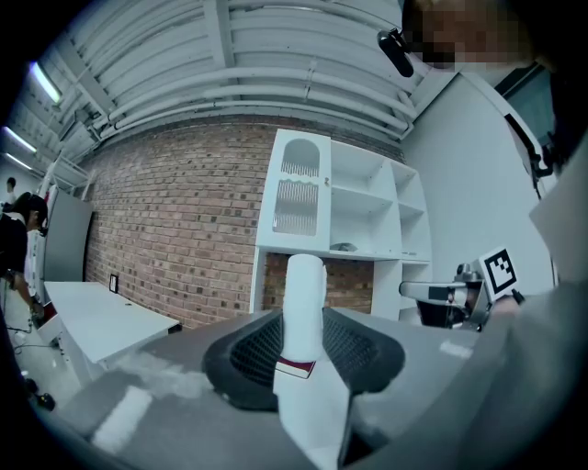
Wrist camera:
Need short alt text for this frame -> Gripper holding a white tube in a workshop
What is the distance between the camera and the tube at 304,288? -> It's about 4.3 in away.
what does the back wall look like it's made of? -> It looks like brick.
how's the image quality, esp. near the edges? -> Soft, with fisheye distortion and dark corners
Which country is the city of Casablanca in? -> Morocco
